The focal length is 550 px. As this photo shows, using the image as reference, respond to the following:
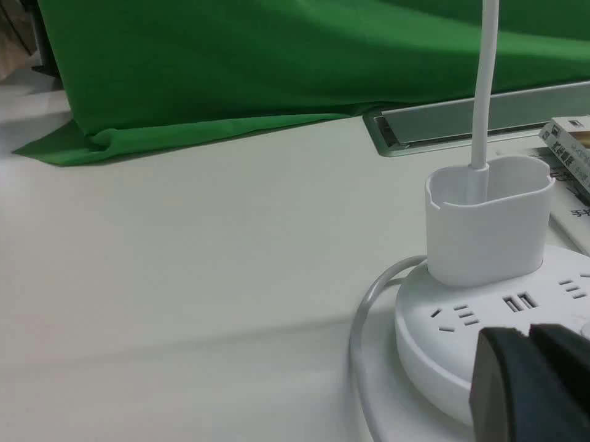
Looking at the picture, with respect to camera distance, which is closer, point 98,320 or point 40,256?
point 98,320

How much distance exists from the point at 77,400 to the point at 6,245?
23.6 centimetres

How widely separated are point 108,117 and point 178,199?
0.184 metres

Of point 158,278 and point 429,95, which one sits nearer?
point 158,278

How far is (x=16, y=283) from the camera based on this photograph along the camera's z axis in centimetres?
46.9

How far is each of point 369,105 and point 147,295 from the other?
0.345 meters

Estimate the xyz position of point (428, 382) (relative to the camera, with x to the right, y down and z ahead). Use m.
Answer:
(0.069, 0.084, 0.285)

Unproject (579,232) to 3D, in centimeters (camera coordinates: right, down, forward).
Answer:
(20.8, 0.9, 40.1)

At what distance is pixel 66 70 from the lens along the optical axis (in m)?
0.620

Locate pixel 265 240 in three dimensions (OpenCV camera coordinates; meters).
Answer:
(-0.024, 0.016, 0.461)

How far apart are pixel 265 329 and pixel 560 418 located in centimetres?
29.6

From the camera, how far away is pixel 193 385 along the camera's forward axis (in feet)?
1.124

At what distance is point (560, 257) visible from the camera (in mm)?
329

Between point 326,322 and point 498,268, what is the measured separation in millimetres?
117

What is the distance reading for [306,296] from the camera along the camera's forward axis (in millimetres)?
393

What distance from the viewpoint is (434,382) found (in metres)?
0.280

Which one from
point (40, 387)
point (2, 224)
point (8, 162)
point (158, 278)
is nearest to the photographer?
point (40, 387)

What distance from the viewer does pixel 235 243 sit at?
0.463 m

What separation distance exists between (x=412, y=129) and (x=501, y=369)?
0.501 m

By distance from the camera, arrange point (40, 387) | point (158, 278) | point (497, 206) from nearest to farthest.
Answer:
point (497, 206) < point (40, 387) < point (158, 278)

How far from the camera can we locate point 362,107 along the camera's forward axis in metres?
0.636

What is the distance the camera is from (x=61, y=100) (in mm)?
851

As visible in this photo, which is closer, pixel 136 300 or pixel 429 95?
pixel 136 300
